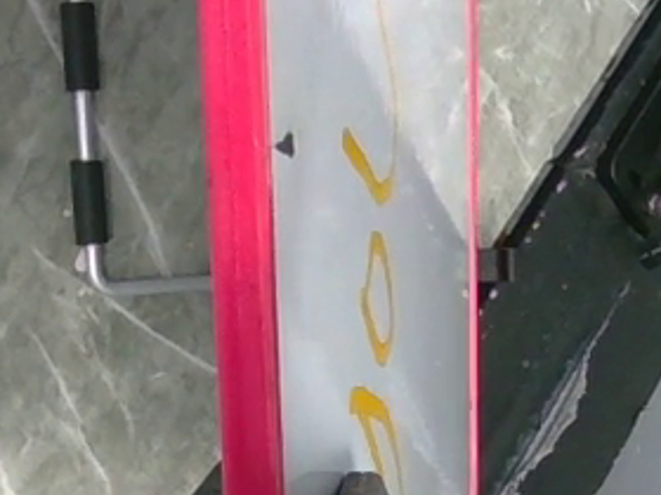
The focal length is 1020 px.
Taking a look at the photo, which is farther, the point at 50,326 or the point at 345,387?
the point at 50,326

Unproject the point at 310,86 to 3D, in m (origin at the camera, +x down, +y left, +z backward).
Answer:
(-0.018, 0.002, -0.117)

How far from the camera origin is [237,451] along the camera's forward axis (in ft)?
0.338

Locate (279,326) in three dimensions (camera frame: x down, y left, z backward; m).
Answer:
(0.008, 0.005, -0.104)

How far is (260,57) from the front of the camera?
0.329 ft

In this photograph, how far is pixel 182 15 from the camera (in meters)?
0.345

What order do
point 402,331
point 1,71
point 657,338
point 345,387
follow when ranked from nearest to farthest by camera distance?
point 345,387
point 402,331
point 1,71
point 657,338

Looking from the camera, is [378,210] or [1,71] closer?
[378,210]

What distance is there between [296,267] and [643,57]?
396 mm

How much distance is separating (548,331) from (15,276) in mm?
233

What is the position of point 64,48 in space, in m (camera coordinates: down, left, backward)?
(-0.060, 0.081, -0.322)

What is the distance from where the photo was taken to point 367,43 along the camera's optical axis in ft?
0.487

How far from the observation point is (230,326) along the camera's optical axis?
0.102 metres

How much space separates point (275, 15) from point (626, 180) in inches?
14.94

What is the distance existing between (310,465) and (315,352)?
13mm

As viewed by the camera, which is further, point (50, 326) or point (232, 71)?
point (50, 326)

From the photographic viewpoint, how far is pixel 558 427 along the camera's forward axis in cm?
44.7

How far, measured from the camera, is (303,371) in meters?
0.113

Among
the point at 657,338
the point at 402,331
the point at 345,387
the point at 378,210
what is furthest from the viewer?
the point at 657,338

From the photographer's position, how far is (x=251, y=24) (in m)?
0.100

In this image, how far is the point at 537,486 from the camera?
440mm

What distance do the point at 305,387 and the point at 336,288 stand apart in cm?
1.9

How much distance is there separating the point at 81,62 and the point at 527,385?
0.755 feet
